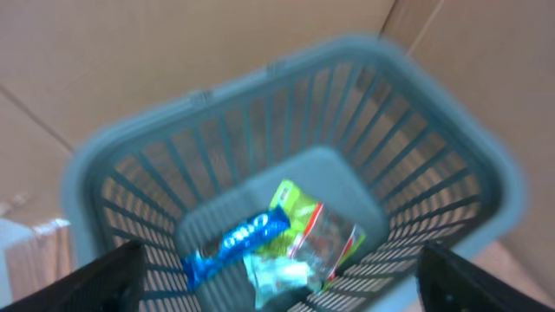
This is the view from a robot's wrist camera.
**To reach the basket seen at (338,120) in this image, which way should the blue Oreo pack go vertically?**
Up.

**Hey, quick question: would the blue Oreo pack be narrow enough for the gripper if the fingers open to 3 cm? Return a boolean.**
False

